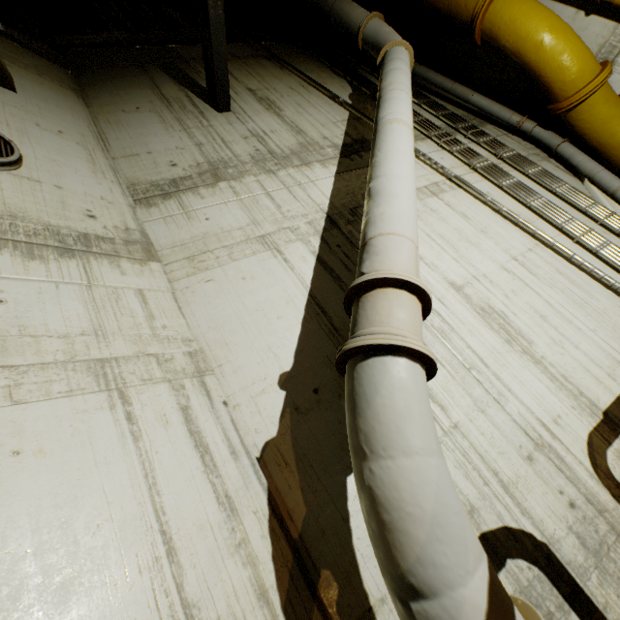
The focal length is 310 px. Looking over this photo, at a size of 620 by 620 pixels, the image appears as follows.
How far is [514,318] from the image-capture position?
12.5 feet

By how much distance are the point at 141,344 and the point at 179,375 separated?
42 cm

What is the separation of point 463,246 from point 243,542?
172 inches

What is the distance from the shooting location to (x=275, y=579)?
2020mm

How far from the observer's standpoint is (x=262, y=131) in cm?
567

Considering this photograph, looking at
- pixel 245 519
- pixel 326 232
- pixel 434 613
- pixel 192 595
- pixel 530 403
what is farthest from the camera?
pixel 326 232

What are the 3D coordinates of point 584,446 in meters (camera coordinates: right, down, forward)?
(2.65, 1.31, 2.99)

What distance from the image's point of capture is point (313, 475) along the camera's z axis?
8.32 ft

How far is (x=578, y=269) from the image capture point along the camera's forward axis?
454 cm

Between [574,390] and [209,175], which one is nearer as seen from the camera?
[574,390]

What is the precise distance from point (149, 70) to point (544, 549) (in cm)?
961

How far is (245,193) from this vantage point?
4.56 meters

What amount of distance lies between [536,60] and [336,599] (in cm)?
829

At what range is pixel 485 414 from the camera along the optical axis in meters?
3.04

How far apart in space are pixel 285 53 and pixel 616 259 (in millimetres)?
8712

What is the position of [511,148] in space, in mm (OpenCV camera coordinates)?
(4055, -3254, 6254)

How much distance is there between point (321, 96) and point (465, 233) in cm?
473

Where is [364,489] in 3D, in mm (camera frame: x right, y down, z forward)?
(280, 919, 1586)

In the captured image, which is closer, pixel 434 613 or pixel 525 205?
pixel 434 613

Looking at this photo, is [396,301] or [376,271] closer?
[396,301]

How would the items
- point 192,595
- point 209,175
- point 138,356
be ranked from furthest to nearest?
point 209,175
point 138,356
point 192,595

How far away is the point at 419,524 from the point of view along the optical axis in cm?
140

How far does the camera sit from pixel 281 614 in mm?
1905
